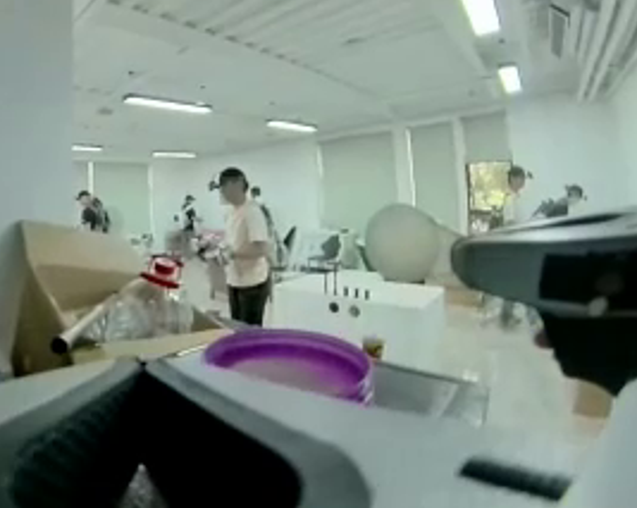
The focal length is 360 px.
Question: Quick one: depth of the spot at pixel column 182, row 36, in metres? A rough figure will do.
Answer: 2.30 metres

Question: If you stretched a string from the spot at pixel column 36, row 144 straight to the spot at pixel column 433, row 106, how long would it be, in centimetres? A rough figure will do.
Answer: 542 centimetres

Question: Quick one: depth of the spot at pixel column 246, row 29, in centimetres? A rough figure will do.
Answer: 260 centimetres

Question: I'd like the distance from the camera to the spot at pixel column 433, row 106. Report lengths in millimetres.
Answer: 5384 millimetres

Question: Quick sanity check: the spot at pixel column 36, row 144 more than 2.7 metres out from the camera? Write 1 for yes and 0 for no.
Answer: 0

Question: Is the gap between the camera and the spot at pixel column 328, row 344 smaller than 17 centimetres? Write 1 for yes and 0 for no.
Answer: 0

